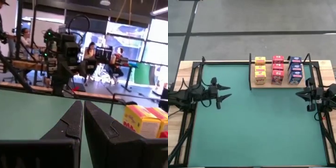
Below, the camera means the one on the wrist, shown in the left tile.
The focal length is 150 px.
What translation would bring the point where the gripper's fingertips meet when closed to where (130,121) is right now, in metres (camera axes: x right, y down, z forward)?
(0.097, 0.062, 0.226)

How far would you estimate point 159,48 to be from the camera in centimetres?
467.1

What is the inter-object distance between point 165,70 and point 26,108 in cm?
461.4

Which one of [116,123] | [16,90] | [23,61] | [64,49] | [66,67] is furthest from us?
[23,61]

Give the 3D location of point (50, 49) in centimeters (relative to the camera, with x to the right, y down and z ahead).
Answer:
(-13.7, -14.0, 60.5)

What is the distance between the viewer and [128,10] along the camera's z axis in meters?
4.41

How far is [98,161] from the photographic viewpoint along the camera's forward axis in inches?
2.90

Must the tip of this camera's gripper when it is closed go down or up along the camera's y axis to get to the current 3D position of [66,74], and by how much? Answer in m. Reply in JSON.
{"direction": "up", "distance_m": 0.050}

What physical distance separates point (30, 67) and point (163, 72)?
3978 mm

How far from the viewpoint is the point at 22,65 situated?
1749 millimetres

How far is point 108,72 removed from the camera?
4.29 m

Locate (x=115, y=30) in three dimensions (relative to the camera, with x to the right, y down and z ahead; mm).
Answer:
(889, -1542, 4445)

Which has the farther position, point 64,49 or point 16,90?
point 16,90

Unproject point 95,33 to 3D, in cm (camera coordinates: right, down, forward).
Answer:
(31.8, -143.9, 441.7)

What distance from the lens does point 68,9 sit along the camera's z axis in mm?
4184

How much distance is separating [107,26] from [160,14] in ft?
5.06

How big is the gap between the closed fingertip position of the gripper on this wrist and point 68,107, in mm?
599

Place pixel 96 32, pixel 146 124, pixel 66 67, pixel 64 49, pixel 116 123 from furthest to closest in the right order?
pixel 96 32, pixel 64 49, pixel 66 67, pixel 146 124, pixel 116 123

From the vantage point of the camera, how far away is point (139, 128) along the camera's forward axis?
30.9 centimetres

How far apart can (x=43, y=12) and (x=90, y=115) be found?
462.8 cm

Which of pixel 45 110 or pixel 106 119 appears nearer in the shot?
pixel 106 119

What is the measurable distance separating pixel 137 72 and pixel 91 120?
15.365 ft

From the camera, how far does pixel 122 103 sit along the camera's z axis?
858mm

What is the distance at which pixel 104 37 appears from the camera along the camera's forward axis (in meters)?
4.45

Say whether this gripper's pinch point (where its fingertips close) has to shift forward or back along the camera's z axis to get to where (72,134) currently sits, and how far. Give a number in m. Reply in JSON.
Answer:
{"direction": "back", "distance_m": 0.047}

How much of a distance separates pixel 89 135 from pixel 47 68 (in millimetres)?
471

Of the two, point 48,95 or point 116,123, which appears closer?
point 116,123
